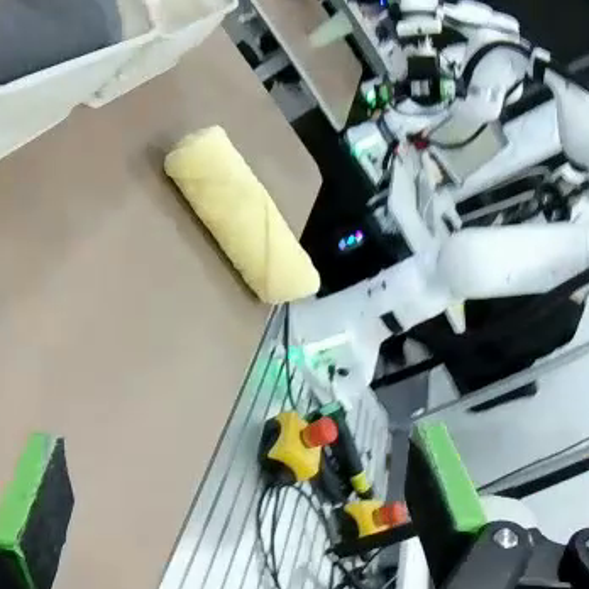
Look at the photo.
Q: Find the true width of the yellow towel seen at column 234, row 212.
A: 8.2 cm.
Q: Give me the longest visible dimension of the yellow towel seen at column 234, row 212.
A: 22.1 cm.
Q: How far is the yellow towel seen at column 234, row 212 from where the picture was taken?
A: 67.3 cm.
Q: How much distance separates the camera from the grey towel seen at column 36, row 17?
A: 36.4 cm.
